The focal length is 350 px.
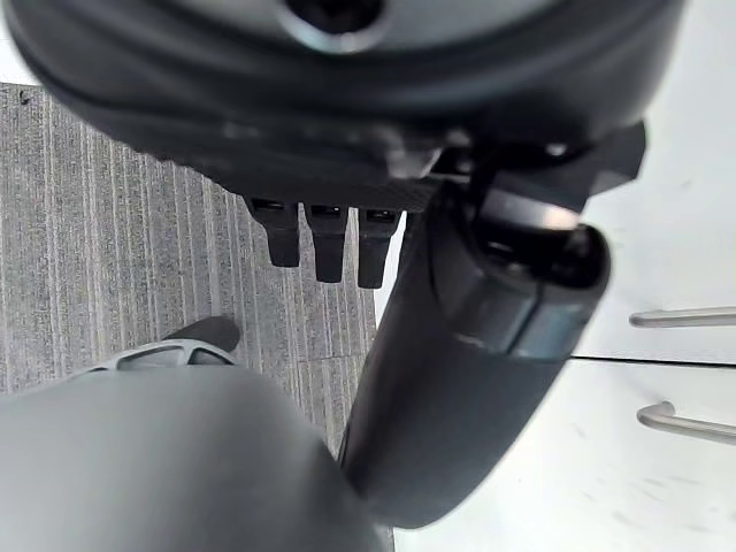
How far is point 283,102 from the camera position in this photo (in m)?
0.045

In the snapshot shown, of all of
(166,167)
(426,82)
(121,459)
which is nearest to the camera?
(426,82)

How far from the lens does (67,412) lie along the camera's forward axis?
8.3cm

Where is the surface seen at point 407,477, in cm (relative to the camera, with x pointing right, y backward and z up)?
(0.4, -6.6, -3.5)

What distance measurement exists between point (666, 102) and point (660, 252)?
0.085 m

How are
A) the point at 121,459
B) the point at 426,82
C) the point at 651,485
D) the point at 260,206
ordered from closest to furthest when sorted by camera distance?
the point at 426,82
the point at 121,459
the point at 260,206
the point at 651,485

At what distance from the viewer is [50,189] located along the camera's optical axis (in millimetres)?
507

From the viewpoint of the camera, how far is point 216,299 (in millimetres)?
557

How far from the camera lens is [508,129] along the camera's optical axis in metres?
0.050

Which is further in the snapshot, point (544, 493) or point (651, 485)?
point (544, 493)

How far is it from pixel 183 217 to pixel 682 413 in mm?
617

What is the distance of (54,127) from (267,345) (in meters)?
0.444

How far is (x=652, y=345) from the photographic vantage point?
218 millimetres

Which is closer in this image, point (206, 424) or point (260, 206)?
point (206, 424)

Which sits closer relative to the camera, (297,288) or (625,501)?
(625,501)

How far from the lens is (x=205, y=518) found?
0.062 m

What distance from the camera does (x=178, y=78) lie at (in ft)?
0.133

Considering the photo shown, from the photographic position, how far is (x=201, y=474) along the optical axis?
68mm

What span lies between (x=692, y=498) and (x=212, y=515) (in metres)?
0.268

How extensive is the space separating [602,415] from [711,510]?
7.5 centimetres

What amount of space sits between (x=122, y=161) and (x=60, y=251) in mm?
157

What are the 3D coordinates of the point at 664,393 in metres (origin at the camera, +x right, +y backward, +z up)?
(0.171, -0.215, -0.063)

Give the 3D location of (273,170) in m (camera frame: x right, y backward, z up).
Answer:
(-0.019, -0.061, 0.021)
